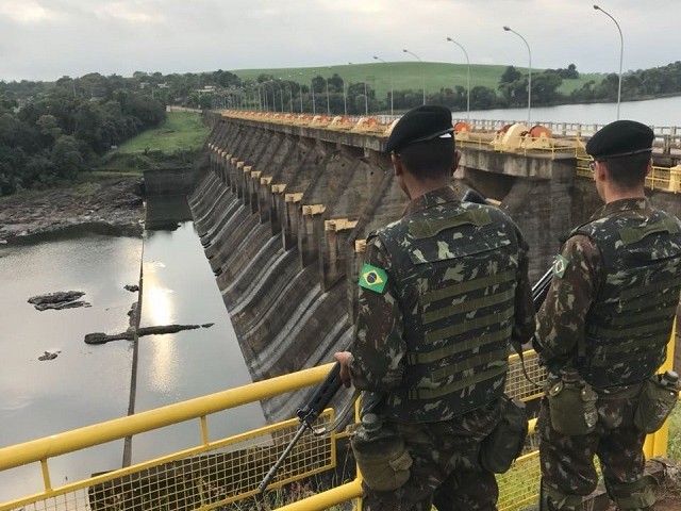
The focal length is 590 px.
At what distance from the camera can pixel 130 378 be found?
24922 millimetres

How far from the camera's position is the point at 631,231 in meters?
3.00

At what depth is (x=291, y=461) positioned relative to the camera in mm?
3656

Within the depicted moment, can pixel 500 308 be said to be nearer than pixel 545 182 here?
Yes

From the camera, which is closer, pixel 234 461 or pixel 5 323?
pixel 234 461

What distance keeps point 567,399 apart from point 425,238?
1.30 m

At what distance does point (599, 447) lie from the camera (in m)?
3.32

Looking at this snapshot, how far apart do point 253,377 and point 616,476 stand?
2062 cm

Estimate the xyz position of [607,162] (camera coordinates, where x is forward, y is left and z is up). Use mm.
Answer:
(3094, -1399, 489)

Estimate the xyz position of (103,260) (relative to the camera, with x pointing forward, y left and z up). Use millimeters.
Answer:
(45156, 18143, -367)

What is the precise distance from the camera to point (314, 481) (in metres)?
4.32

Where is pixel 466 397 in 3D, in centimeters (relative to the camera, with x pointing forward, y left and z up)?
(258, -55, -62)

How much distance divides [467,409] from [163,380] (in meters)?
23.6

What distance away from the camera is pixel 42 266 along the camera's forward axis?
44.0m

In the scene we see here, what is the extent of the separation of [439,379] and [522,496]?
2.30m

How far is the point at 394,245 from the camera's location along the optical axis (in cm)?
243

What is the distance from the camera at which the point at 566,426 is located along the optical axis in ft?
10.1

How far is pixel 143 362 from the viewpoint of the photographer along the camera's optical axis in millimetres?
25906

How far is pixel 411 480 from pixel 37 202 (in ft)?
238

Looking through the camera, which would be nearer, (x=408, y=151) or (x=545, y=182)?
(x=408, y=151)

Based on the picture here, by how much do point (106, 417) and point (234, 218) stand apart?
21362 millimetres

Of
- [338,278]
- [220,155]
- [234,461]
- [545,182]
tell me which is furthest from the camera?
[220,155]

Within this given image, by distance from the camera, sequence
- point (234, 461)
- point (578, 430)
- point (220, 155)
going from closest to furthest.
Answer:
point (578, 430) < point (234, 461) < point (220, 155)
